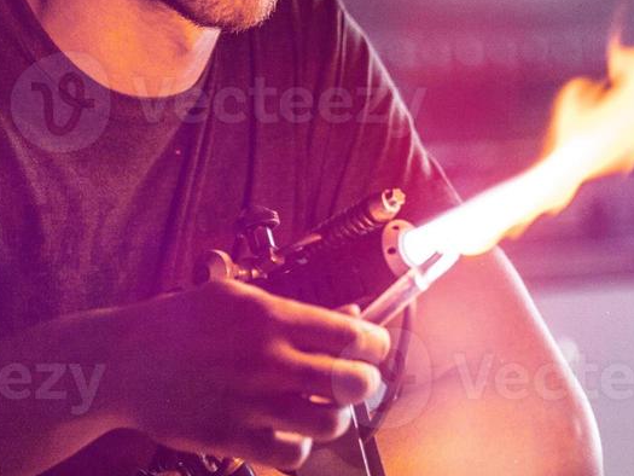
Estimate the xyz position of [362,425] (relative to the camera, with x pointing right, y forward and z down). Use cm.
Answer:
(3, 132, 12)

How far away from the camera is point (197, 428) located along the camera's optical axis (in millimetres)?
1205

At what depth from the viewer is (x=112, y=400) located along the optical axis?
4.13 feet

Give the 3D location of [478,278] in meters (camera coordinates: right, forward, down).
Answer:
(0.13, 1.70, 0.03)

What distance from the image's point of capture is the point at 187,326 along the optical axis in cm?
120

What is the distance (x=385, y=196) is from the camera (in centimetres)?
124

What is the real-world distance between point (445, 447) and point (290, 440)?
460 millimetres

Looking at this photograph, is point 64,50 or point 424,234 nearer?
point 424,234

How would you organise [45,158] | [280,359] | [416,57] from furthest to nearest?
[416,57] > [45,158] > [280,359]

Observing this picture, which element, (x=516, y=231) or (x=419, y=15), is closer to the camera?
(x=516, y=231)

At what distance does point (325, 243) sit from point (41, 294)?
0.41m

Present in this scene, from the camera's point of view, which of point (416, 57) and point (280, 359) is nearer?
point (280, 359)

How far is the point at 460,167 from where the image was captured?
10.2 ft

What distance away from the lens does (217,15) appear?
5.53ft

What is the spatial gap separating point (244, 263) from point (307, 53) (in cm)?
50

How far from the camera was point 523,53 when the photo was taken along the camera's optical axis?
10.5 feet

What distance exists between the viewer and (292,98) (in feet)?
5.72

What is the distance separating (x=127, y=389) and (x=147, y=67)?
0.49 metres

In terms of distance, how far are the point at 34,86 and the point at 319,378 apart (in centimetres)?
55

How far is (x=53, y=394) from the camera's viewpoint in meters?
1.28

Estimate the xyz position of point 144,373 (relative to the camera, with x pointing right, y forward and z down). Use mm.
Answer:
(-103, 1235, 81)

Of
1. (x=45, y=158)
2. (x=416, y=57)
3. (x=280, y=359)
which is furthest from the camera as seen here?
(x=416, y=57)

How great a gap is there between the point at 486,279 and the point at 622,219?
151cm
